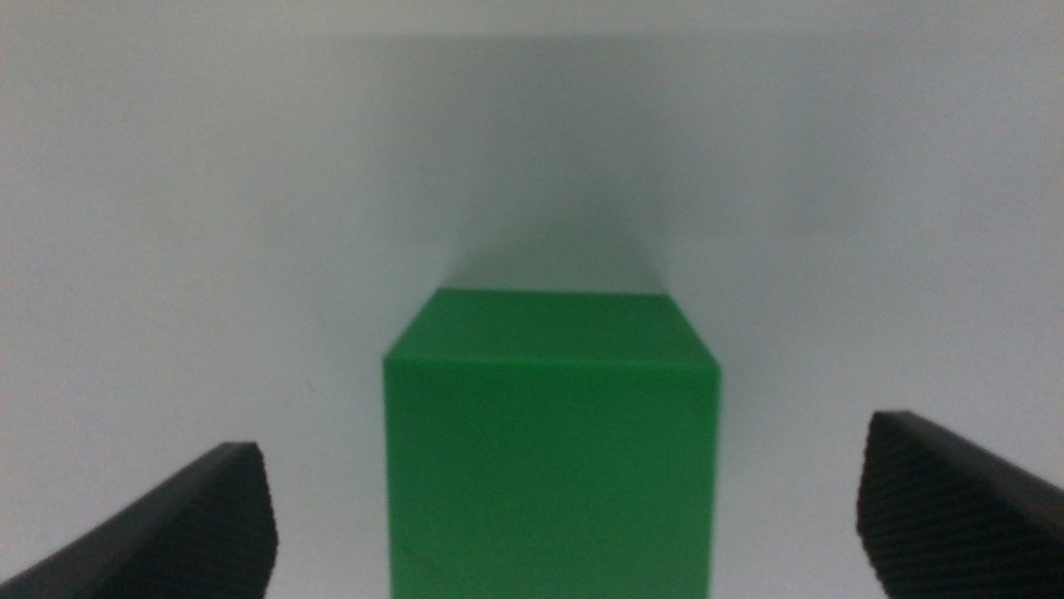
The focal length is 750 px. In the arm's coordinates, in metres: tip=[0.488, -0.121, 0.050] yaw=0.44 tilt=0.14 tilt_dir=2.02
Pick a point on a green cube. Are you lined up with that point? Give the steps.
Green cube: pixel (556, 436)
Where the gripper would land: (555, 475)
Offset right in the image ≈ 0.000 m
Offset up in the image ≈ 0.007 m
Image right, in the arm's axes = (cos(yaw), sin(yaw)) = (cos(0.44), sin(0.44)) = (0.905, 0.426)
Image up, in the arm's axes = (-sin(yaw), cos(yaw)) = (-0.426, 0.905)
Move = offset right × image right + offset up × image up = 0.000 × (0.905, 0.426) + 0.007 × (-0.426, 0.905) = (-0.003, 0.006) m
Target = tip + move = (0.488, -0.121) + (-0.003, 0.006) = (0.485, -0.115) m
Length of the move = √((-0.003)² + 0.006²) = 0.007 m
Lined up (within 0.02 m)? 0.007 < 0.02, so yes
